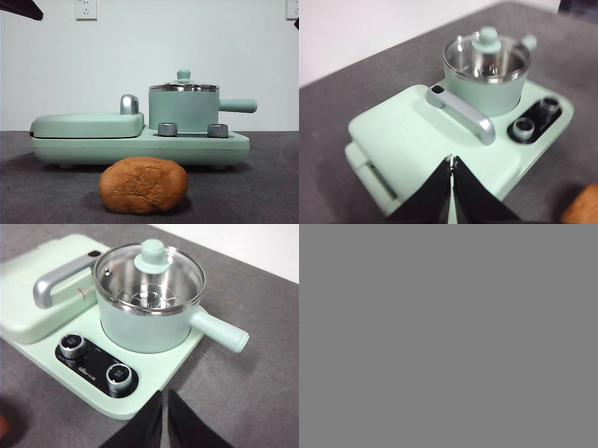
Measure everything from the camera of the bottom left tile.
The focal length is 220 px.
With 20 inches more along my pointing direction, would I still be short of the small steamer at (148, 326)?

No

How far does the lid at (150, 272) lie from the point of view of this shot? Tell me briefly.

Its depth is about 11.8 inches.

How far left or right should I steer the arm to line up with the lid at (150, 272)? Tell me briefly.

Something like 0.7 inches to the left.

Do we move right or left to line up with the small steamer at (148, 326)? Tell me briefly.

Left, as far as I can tell.

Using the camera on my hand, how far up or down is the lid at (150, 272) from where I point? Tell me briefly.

Offset is 2.0 inches up.

